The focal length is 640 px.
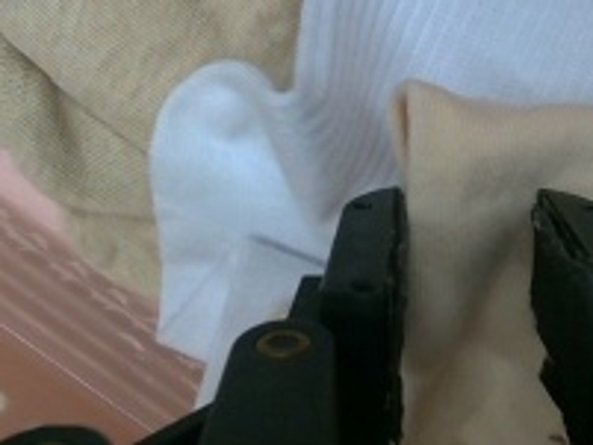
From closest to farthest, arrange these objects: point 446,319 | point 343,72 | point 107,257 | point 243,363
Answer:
point 243,363 → point 446,319 → point 343,72 → point 107,257

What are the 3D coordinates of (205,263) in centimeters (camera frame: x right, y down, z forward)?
(-1.8, 0.8, 13.5)

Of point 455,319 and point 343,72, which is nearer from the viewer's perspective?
point 455,319

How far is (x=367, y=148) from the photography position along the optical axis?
0.12m

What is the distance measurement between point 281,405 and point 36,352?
0.11 meters

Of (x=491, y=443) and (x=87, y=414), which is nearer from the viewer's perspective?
(x=491, y=443)

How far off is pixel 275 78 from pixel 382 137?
2.4 centimetres

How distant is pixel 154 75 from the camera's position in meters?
0.13

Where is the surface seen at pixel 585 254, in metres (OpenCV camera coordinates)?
(0.036, 0.004, 0.075)

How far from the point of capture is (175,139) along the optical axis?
0.12 meters

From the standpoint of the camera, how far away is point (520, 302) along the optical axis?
94 mm

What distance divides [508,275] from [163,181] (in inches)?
2.72

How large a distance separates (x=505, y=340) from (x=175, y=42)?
3.18 inches

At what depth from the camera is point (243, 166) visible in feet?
0.41

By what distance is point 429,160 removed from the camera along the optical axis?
0.291ft

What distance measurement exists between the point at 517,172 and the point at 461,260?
15 mm

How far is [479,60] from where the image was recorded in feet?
0.40

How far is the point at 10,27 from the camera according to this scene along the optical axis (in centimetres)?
13.2

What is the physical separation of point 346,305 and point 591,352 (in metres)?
0.03

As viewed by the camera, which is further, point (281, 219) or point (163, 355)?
point (163, 355)

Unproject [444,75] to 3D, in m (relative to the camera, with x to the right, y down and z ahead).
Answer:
(0.029, -0.029, 0.123)

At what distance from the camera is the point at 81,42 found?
0.13 m

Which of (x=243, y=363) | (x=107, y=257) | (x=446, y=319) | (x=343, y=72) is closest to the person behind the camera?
(x=243, y=363)
